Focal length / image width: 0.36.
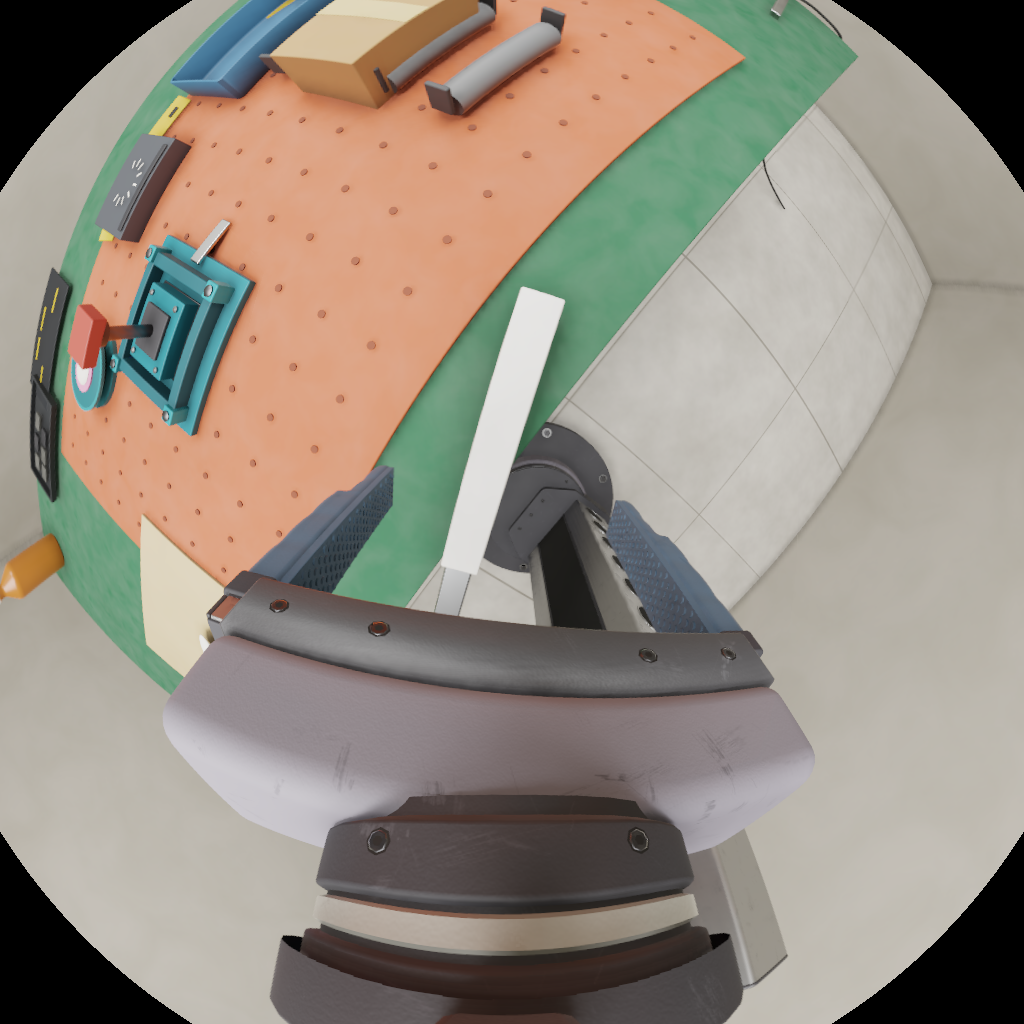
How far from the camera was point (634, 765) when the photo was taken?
46mm

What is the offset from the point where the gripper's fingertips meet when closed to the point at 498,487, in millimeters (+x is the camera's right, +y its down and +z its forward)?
(-6, -14, 80)

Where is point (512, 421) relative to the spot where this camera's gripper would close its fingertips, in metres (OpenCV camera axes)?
(0.005, -0.062, 0.060)

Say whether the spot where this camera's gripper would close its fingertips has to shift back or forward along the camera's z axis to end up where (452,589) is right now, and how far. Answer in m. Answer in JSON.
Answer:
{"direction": "forward", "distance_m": 0.134}

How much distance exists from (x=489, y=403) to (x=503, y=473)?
0.183 ft

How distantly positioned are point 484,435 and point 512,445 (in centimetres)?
2.3

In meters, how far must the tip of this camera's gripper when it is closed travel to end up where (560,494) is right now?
0.74

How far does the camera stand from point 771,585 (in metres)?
1.19

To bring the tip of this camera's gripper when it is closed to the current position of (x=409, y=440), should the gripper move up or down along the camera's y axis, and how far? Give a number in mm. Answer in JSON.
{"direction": "up", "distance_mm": 59}

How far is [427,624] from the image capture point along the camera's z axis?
0.240 feet

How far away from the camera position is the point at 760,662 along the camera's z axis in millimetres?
72

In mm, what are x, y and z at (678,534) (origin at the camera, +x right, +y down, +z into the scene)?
(577, 78, 1171)

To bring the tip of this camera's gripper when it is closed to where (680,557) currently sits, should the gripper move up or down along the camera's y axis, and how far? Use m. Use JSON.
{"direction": "down", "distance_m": 0.026}

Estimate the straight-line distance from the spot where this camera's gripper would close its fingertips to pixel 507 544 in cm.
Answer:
81.0

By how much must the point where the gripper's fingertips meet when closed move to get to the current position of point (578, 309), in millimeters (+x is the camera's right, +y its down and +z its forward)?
(62, -167, 66)

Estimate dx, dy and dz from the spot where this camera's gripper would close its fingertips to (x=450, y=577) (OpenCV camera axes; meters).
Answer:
(-0.053, 0.067, 0.128)

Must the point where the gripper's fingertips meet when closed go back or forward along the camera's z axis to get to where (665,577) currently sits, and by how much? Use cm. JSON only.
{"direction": "back", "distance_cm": 7.2}

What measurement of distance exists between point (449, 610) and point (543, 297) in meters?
0.29

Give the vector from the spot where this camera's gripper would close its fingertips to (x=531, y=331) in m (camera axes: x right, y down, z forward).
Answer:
(0.019, -0.125, 0.034)

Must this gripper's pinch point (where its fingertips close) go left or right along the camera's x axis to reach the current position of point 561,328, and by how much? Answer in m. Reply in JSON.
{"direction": "right", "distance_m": 0.047}
